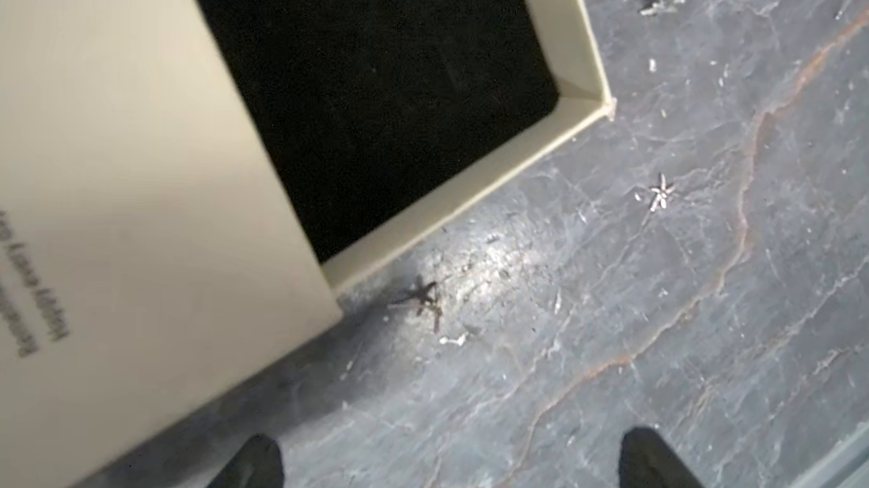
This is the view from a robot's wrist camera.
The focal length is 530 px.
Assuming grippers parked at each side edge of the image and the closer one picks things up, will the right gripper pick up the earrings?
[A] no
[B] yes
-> [B]
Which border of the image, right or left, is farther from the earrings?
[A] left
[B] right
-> [A]
